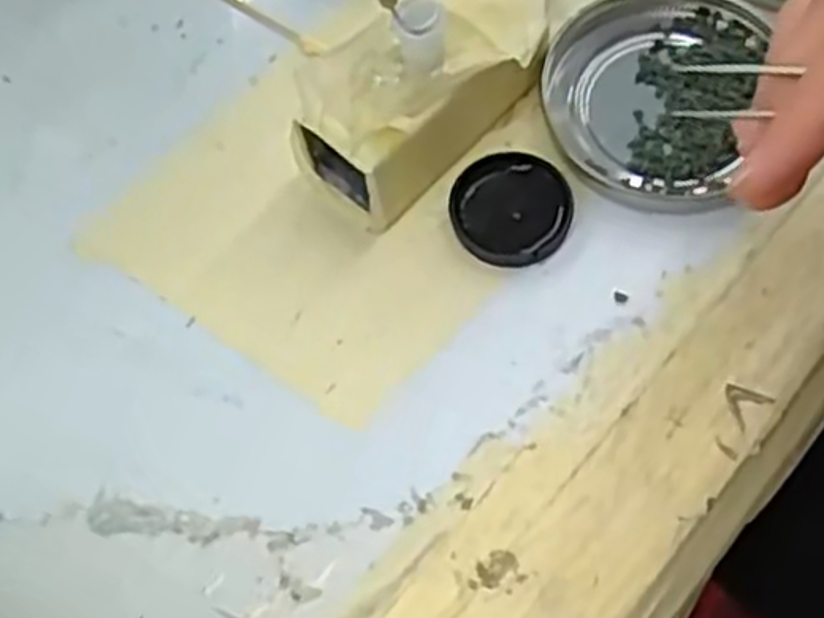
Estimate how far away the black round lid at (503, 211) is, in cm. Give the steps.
Edge pixels: (448, 210), (574, 210)
True size ~ 3.7 cm
Apparent size = 574 - 448 = 126 px
Focal length ~ 1070 px
Depth = focal length * true size / apparent size = 1070 * 3.7 / 126 = 31.4 cm
